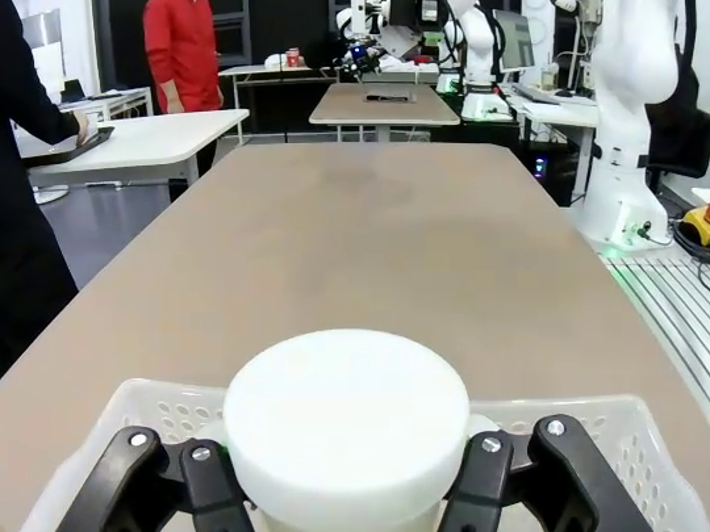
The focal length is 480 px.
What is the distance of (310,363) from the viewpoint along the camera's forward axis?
0.106m

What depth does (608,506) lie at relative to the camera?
7.4 cm

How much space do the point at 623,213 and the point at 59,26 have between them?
5634 mm

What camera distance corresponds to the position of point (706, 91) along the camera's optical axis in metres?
2.490

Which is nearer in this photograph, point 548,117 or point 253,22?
point 548,117

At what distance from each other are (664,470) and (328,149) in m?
0.880

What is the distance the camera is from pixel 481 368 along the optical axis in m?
0.360

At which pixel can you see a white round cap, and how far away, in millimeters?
(345, 426), 88 millimeters

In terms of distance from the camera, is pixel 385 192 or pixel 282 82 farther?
pixel 282 82

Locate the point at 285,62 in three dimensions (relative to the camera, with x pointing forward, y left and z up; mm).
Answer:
(3735, 578, 1717)

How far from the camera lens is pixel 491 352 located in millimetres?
376

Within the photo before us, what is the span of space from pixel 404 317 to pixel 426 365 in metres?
0.325

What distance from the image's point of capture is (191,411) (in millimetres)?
239

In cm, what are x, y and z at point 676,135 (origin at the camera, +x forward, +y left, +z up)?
(210.3, -174.8, 69.5)

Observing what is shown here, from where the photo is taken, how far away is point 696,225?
815 millimetres

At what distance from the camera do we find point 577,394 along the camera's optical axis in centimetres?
32.6

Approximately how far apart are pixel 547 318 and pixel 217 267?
0.347 meters

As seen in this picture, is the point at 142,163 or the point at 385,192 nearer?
the point at 385,192
